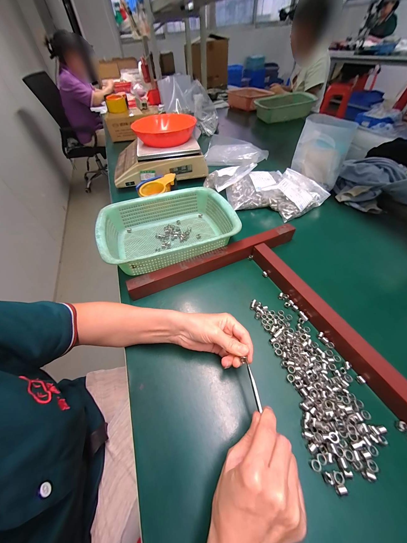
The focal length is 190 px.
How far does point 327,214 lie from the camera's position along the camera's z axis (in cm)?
58.3

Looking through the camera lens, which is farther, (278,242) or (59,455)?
(278,242)

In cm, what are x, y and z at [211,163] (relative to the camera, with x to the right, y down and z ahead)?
(2.8, -44.8, 78.6)

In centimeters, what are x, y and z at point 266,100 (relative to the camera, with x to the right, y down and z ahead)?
(36.2, -99.8, 112.2)

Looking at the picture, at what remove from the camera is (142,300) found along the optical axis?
38.4 cm

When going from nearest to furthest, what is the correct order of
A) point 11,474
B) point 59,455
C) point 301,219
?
point 11,474 → point 59,455 → point 301,219

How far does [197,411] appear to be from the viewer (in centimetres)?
26.3

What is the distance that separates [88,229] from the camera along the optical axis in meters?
2.429

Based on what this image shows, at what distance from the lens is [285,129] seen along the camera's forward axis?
102.1 centimetres

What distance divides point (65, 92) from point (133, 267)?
2.338m

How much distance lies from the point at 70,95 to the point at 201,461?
262.5 centimetres

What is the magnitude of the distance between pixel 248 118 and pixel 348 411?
154.8 cm

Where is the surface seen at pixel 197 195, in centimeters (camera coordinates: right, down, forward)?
(-1.9, -21.0, 52.0)

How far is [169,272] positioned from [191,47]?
2.149 metres

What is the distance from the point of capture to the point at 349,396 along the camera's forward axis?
268 millimetres

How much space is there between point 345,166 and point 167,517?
2.798 feet

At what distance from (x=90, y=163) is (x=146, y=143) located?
2124 millimetres

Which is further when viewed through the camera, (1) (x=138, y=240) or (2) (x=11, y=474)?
(1) (x=138, y=240)

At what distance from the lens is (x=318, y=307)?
1.065ft

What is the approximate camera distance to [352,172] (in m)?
0.582

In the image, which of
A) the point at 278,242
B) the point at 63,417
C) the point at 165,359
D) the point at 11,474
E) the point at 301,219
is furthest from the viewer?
the point at 301,219

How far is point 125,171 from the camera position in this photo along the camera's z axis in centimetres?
61.2

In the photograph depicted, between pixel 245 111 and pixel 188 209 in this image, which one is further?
pixel 245 111
